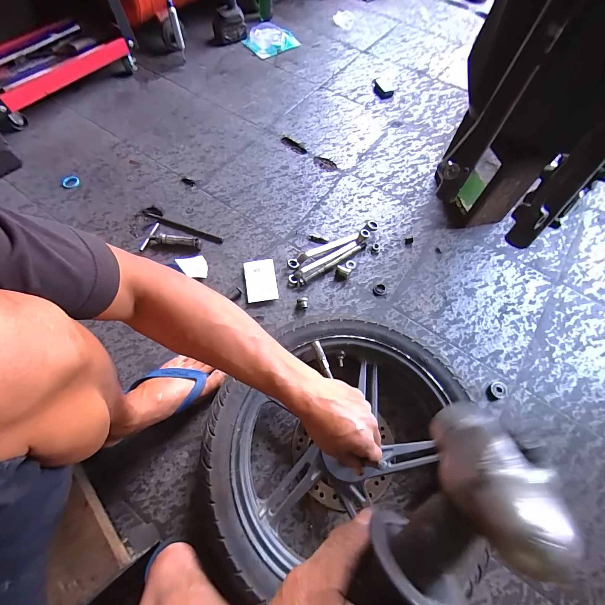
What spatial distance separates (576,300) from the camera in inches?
27.27

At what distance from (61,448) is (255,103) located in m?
1.061

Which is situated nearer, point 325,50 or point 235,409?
point 235,409

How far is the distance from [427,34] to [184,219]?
1204 mm

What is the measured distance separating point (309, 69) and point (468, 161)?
0.825 m

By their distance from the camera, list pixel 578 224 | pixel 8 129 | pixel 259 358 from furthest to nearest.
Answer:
1. pixel 8 129
2. pixel 578 224
3. pixel 259 358

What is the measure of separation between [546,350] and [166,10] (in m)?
1.501

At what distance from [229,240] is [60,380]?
0.587m

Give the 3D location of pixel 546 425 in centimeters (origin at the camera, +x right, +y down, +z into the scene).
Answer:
(46.9, 23.7, 57.8)

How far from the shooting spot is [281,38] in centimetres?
109.7

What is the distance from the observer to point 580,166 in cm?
36.7

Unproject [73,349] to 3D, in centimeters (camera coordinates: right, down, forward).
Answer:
(-15.4, 3.2, 20.2)

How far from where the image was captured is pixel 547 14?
0.382m

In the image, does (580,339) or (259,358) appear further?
(580,339)

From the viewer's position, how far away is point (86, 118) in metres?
0.934

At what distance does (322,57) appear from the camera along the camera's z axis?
104.6 cm

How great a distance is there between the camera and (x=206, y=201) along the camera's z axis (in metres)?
0.799

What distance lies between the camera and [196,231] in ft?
2.422

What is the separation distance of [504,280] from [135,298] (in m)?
0.766

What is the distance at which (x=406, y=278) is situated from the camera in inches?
27.94

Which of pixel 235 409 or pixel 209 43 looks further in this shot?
pixel 209 43

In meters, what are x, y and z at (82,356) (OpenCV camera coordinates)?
(-0.154, 0.038, 0.210)

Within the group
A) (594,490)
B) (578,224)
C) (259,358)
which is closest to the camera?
(259,358)
